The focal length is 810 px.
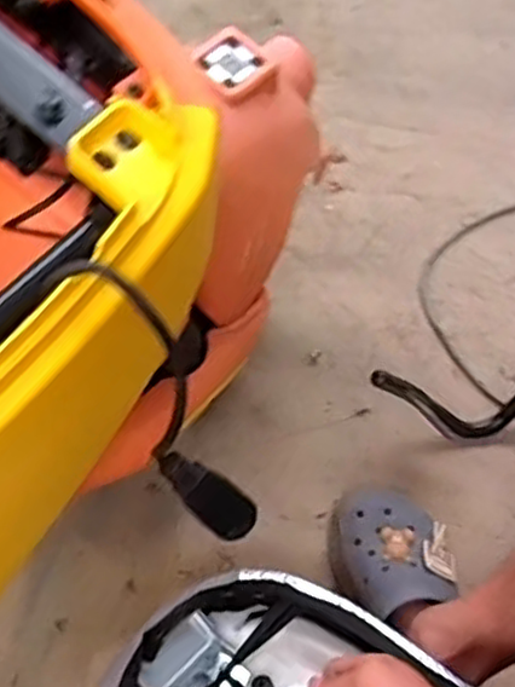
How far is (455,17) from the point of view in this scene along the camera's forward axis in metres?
1.32

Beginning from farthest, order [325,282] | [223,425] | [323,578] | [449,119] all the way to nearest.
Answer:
[449,119]
[325,282]
[223,425]
[323,578]

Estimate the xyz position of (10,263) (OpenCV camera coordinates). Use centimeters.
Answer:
(-16.1, -5.0, 54.1)

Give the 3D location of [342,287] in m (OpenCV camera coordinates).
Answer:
(0.106, -0.065, 1.030)

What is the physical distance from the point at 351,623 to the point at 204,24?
1039 mm

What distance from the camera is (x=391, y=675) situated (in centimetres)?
52.4

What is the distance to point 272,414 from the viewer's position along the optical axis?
0.93 m

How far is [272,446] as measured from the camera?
90.0 centimetres

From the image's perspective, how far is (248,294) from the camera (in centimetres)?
73.5

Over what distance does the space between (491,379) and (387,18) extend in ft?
2.18

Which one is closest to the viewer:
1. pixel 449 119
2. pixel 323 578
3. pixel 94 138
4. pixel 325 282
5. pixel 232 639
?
pixel 94 138

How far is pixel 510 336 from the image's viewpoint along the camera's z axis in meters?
0.97

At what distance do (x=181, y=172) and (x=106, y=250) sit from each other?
2.26 inches

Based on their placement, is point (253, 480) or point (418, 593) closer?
point (418, 593)

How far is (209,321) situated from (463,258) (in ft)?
1.49

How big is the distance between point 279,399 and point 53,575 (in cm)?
31.9

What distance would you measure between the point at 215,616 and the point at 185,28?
1.02m

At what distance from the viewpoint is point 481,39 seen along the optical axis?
1290 millimetres

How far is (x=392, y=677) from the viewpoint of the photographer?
522 millimetres

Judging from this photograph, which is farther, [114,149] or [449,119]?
[449,119]

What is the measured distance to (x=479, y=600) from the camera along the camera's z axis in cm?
64.0

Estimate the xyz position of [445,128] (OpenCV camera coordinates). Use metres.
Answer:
(0.258, -0.287, 1.170)

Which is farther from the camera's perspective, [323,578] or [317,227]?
[317,227]
